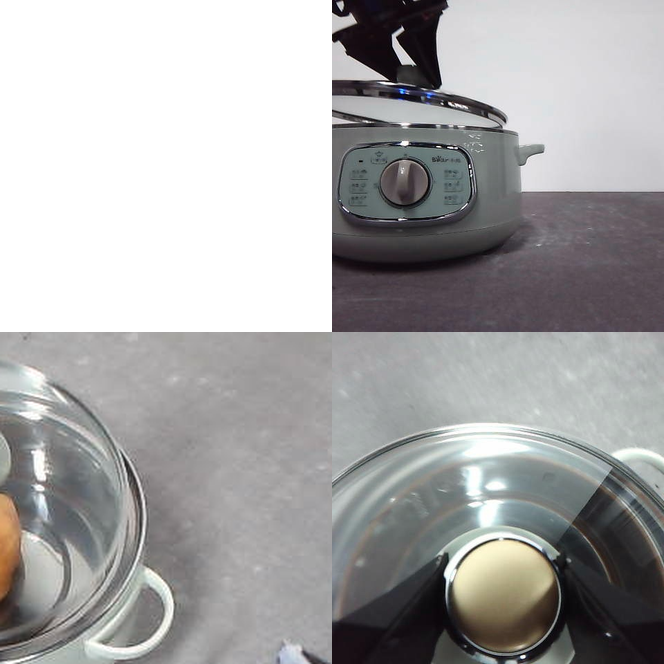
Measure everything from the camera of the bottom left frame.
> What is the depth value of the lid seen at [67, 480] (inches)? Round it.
21 in
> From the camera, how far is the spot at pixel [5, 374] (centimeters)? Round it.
51 cm
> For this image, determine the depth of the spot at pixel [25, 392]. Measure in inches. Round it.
20 in
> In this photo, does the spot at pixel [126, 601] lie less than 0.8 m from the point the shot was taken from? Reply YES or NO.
YES
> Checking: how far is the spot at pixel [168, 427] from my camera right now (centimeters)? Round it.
71 cm
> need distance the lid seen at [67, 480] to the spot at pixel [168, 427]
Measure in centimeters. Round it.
19 cm
